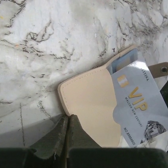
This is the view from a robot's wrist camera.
fingertips to the credit card at x=140, y=107 under 10 cm?
Yes

